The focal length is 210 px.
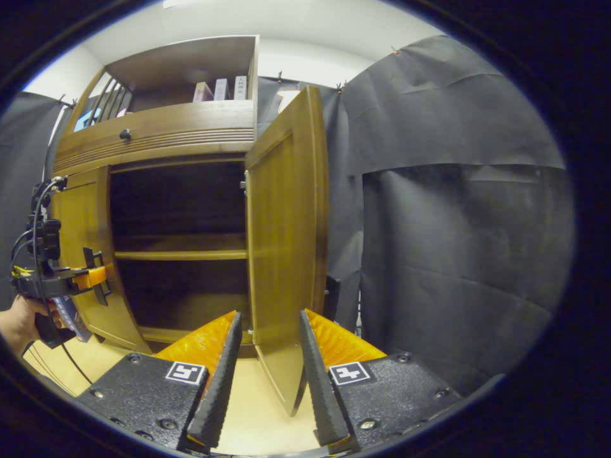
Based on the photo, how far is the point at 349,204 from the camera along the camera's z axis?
3.635 ft

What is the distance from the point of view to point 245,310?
62.4cm

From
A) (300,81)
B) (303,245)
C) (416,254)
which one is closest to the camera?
(303,245)

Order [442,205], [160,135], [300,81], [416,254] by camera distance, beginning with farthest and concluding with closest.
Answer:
[300,81], [416,254], [442,205], [160,135]

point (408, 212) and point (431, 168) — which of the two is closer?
point (431, 168)

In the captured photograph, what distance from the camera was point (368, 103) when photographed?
798mm

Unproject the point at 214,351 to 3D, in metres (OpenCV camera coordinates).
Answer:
(-0.043, 0.072, 0.079)

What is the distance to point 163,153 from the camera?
0.306 metres

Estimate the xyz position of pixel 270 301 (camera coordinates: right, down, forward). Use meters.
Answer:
(-0.047, 0.115, 0.267)

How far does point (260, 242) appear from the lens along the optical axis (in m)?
0.305

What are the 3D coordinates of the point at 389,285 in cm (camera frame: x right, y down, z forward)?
(37.2, 26.7, 80.0)

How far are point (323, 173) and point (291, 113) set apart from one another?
8.0 centimetres

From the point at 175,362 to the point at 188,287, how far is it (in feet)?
2.526

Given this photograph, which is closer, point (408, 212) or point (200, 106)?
point (200, 106)

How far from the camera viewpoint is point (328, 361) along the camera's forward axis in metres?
0.078

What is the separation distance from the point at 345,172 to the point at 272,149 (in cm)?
95.0

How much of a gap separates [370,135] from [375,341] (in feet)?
3.740

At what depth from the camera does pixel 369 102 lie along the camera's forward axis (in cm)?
79.0

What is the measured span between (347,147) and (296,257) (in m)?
1.097

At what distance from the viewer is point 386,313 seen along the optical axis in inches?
31.82

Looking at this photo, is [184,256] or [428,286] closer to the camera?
[184,256]

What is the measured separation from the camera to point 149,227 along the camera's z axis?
57.0cm

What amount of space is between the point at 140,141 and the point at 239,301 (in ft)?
2.166
